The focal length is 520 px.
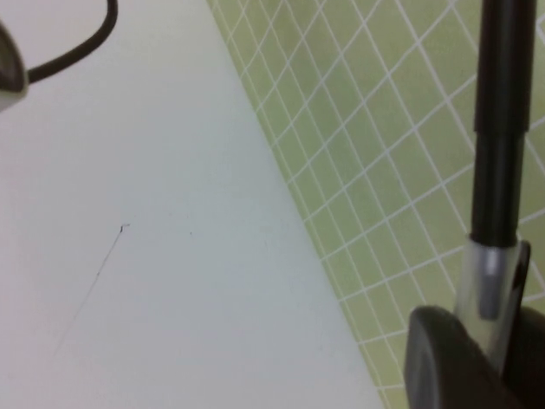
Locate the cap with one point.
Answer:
(489, 284)

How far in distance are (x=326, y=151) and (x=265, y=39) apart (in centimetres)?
13.3

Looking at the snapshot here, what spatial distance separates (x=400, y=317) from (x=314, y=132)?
190 mm

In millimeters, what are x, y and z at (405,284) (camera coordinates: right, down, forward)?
(115, 70, 457)

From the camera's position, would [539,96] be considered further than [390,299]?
No

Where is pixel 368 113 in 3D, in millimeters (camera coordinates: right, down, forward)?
(78, -74, 429)

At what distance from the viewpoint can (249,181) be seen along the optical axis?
59.3 cm

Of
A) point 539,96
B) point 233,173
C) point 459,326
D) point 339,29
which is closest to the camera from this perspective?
point 459,326

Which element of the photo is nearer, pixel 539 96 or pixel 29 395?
pixel 539 96

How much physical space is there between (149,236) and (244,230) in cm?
10.2

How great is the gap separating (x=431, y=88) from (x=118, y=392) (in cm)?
36.6

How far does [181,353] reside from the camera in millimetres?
503

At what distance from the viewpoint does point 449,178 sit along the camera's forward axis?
378 millimetres

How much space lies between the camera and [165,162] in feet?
1.863

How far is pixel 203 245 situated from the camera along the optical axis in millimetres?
550

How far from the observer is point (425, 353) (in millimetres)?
91

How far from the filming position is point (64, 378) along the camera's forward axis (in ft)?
1.514

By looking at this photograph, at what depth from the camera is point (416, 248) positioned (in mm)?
427
